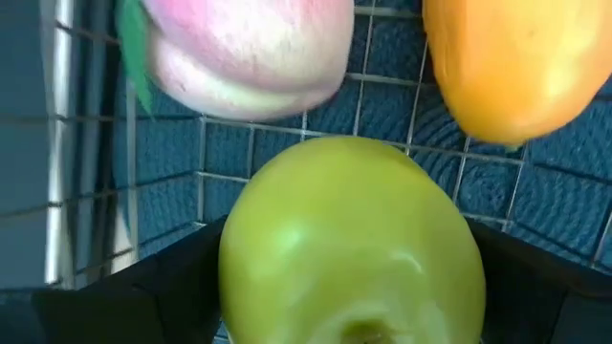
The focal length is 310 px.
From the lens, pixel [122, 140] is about 6.6 inches away.
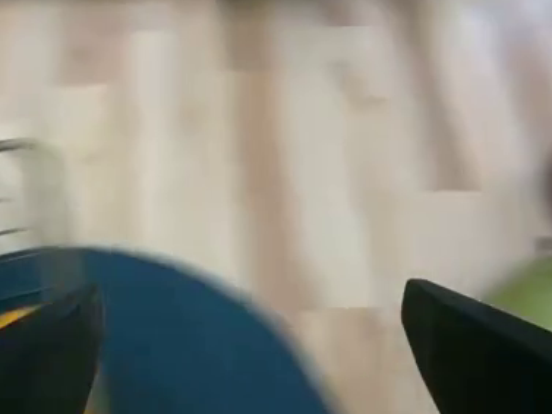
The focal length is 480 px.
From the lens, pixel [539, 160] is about 14.8 inches away.
